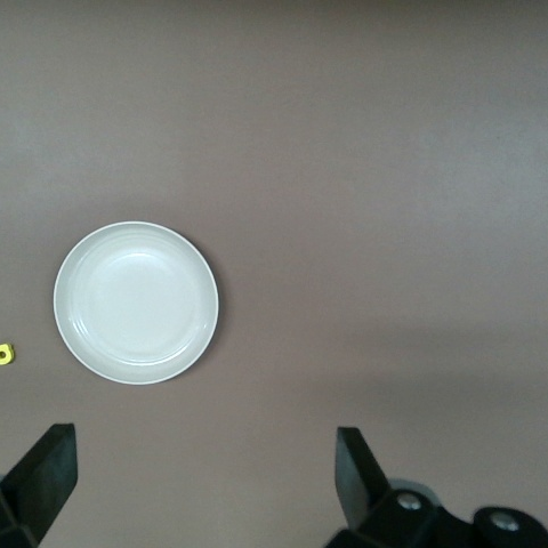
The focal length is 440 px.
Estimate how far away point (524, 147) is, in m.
0.526
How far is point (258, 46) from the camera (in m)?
0.517
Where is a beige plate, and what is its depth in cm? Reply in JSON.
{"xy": [136, 303], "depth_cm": 54.9}
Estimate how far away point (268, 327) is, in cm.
55.4
